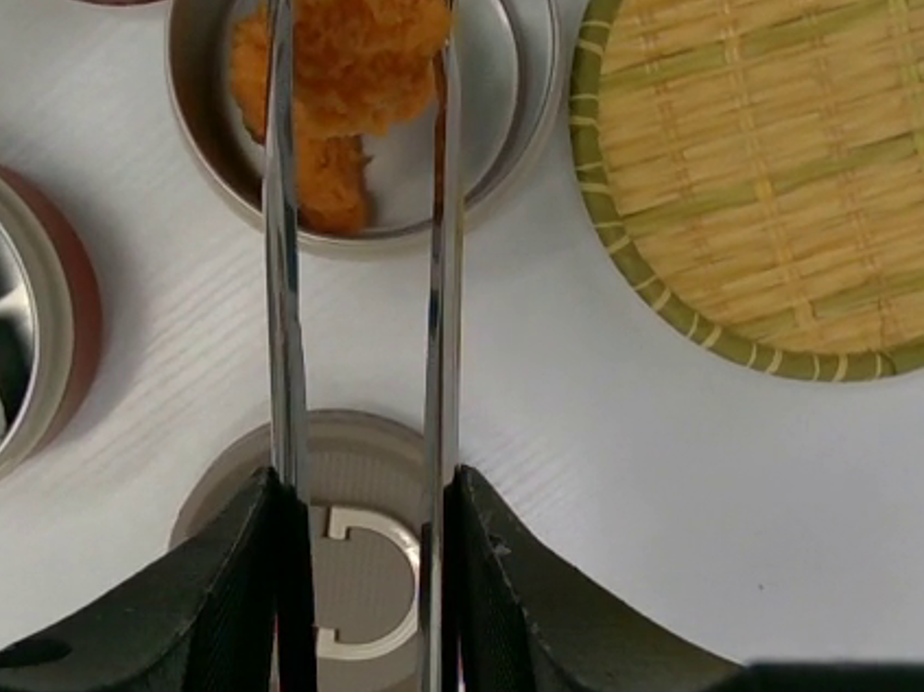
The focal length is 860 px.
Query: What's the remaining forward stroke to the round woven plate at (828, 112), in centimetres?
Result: I'd say 16.4cm.
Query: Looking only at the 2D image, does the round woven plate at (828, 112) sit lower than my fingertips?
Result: No.
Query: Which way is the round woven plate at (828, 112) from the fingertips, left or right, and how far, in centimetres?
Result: Maybe 15.0cm to the right.
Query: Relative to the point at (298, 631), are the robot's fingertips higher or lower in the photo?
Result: In the photo, the robot's fingertips appear higher than the point at (298, 631).
